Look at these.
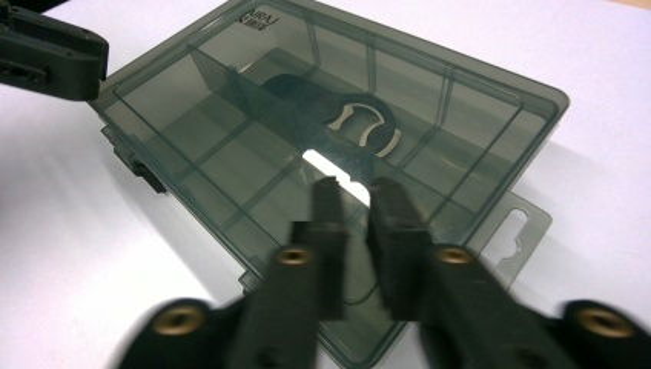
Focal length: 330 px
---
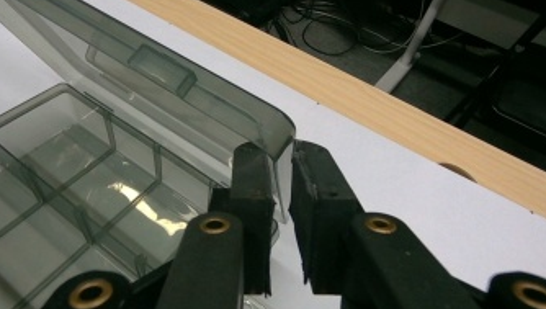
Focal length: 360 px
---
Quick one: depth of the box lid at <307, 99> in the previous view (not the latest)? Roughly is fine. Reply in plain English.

The box lid at <307, 99> in the previous view (not the latest) sits about 207 mm away.

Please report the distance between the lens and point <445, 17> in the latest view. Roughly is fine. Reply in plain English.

The depth is 1413 mm.

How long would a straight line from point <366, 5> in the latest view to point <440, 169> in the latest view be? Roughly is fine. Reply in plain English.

About 1722 mm.

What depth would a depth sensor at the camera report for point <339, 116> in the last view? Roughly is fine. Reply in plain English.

I'd say 349 mm.

